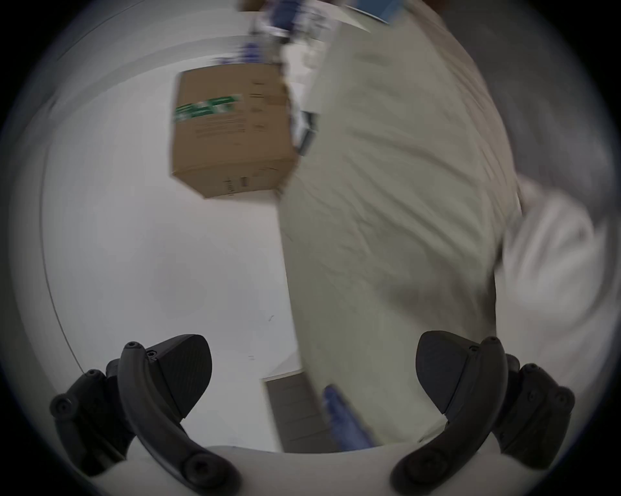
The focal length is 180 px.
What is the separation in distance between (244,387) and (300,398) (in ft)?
1.922

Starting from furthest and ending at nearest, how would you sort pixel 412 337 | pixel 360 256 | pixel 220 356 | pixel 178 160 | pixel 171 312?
1. pixel 220 356
2. pixel 171 312
3. pixel 178 160
4. pixel 360 256
5. pixel 412 337

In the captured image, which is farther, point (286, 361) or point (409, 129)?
point (286, 361)

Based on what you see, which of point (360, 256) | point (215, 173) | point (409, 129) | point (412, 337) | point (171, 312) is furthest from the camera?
point (171, 312)

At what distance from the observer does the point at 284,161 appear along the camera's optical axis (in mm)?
659

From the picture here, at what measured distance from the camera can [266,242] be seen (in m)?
1.276

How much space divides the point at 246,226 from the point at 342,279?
93.0cm

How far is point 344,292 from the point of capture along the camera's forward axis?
1.581ft

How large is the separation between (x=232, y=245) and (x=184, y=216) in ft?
1.340

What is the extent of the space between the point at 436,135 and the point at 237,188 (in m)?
1.047

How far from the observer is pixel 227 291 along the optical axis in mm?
1209

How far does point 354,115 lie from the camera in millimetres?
303

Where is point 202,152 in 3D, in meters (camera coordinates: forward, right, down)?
(0.539, -0.392, -0.350)

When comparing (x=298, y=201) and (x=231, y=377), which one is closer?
(x=298, y=201)

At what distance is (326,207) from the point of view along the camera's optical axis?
1.704ft

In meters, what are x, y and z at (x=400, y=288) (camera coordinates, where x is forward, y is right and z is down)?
(0.292, 0.157, 0.071)

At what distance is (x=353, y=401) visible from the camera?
1.509ft

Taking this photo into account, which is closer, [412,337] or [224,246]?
[412,337]

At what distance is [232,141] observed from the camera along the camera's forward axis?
1.874ft

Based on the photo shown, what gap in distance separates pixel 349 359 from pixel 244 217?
3.523 ft

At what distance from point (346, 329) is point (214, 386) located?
157.0 cm

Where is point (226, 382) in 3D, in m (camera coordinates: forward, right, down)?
(1.240, -0.748, 1.198)

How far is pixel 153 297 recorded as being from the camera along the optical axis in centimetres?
100.8
